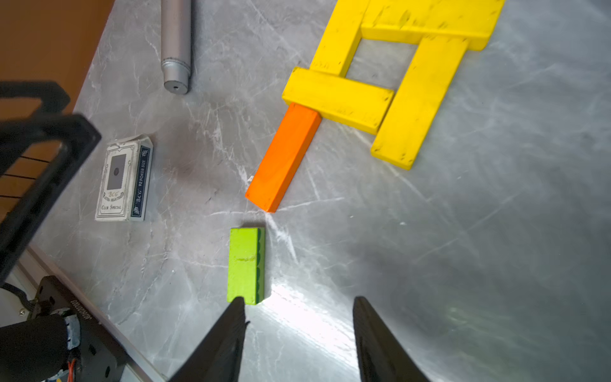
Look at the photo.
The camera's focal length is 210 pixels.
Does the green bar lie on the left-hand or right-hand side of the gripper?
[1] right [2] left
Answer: [2] left
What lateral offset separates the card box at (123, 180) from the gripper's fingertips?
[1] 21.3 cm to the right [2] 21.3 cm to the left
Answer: [2] 21.3 cm to the left
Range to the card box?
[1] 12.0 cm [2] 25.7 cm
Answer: [2] 25.7 cm
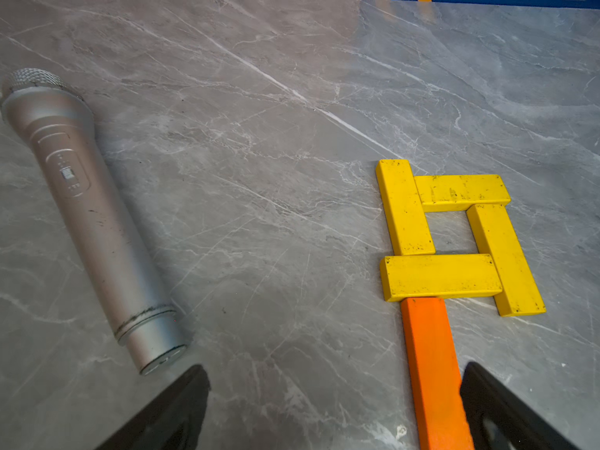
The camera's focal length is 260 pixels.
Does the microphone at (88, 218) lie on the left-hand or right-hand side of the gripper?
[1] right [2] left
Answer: [2] left
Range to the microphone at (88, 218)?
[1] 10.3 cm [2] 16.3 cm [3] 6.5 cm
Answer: [2] 16.3 cm
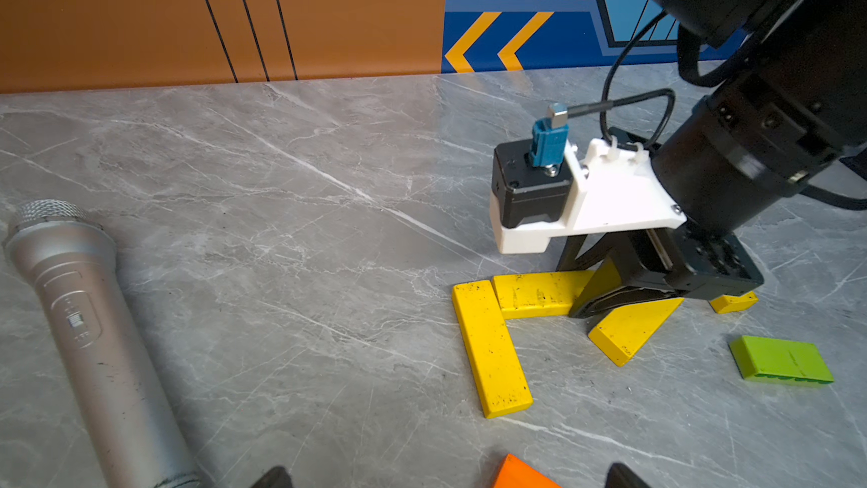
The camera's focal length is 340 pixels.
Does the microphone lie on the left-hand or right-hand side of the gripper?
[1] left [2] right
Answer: [1] left
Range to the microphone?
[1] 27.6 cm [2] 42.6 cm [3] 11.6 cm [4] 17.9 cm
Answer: [4] 17.9 cm
